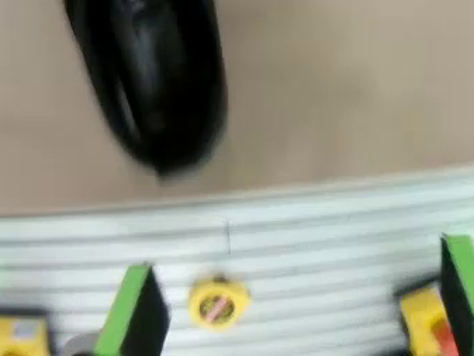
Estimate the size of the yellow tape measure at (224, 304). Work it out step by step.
Physical size ≈ 6.2 cm
Opposite edges: (190, 304), (248, 304)
Size in the image = 248 − 190 = 58 px
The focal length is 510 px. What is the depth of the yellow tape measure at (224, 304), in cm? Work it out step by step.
Depth = focal length × physical size / size in the image = 510 × 6.2 / 58 = 54.5 cm
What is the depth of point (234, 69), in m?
0.34
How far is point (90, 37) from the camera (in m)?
0.23
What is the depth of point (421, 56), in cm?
36.3
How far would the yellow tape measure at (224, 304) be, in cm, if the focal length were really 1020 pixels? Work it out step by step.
Depth = focal length × physical size / size in the image = 1020 × 6.2 / 58 = 109.0 cm
